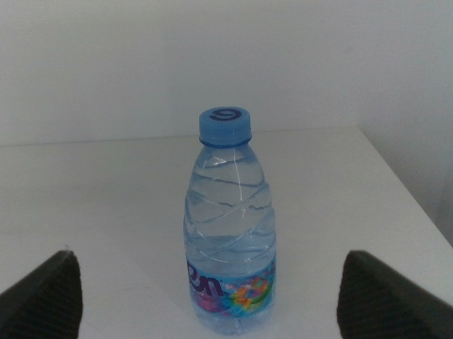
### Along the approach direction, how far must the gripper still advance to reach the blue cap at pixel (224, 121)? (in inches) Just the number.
5.6

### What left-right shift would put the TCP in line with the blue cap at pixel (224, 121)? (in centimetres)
1.4 right

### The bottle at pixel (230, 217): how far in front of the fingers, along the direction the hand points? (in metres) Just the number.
0.139

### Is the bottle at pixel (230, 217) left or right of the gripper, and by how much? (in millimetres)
20 right

